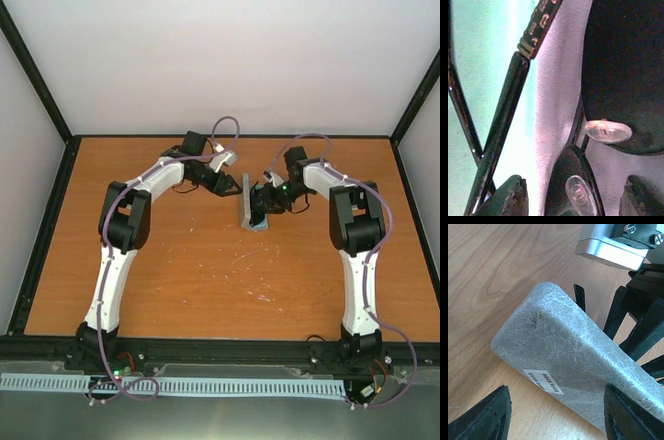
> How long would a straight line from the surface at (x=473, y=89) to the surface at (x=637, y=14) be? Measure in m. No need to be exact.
0.10
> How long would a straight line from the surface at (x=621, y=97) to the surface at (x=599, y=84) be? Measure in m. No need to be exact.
0.01
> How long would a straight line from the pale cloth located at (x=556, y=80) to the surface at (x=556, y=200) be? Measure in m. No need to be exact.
0.05
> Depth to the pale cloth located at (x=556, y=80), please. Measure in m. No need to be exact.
0.10
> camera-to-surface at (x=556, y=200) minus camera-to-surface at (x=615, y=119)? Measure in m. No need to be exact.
0.03
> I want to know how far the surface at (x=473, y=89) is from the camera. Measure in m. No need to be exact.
0.15
